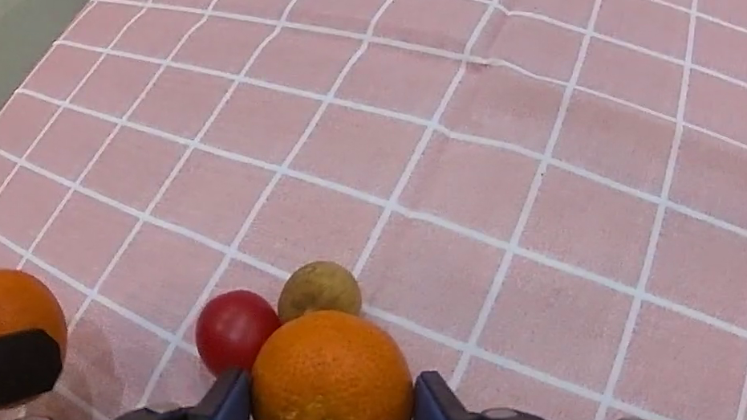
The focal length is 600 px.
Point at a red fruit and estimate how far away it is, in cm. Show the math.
Location: (233, 326)
Edges: (208, 368), (255, 293)
Span in pixels = sqrt((255 - 208)^2 + (368 - 293)^2) = 89 px
Real span: about 2.8 cm
Distance from the camera = focal length * real span / span in pixels = 600 * 2.8 / 89 = 18.9 cm
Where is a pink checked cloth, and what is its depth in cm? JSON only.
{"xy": [590, 36], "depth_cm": 23.8}
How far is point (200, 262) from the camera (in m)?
0.22
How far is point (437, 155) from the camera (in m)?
0.23
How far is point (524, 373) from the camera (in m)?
0.18
